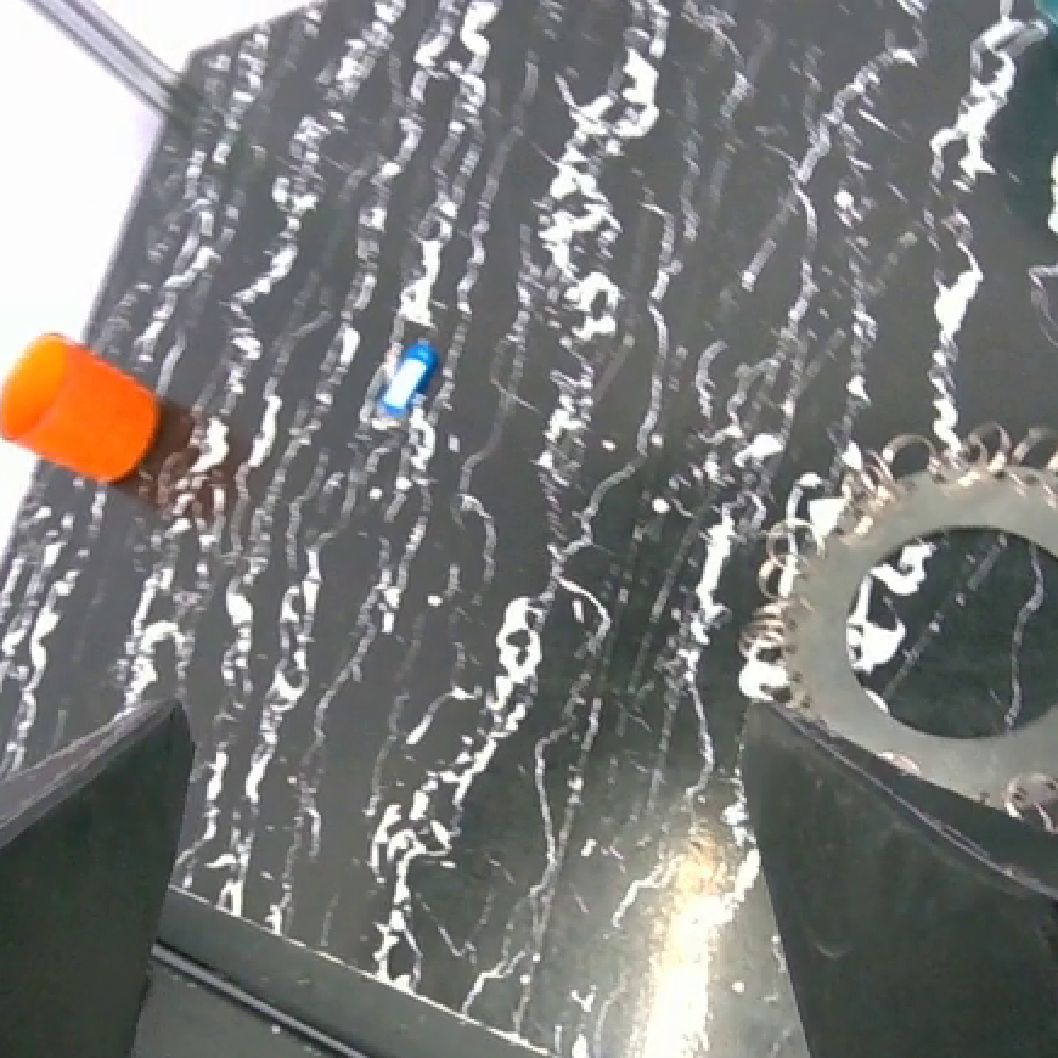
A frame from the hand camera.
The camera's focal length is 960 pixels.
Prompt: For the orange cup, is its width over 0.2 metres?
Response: no

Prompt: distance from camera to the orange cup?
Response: 0.680 metres

